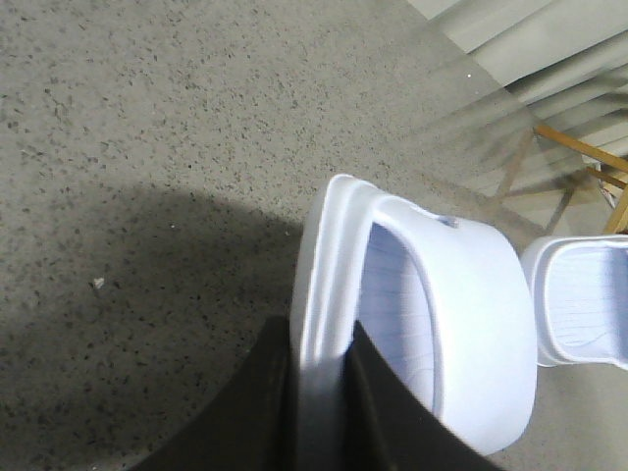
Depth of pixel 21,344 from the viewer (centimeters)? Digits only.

16.1

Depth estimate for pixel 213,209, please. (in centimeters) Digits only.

24.3

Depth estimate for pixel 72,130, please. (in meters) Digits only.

0.198

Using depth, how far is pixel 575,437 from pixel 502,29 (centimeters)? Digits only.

54.4

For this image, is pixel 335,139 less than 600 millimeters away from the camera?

yes

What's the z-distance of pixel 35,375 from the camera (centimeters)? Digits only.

16.1

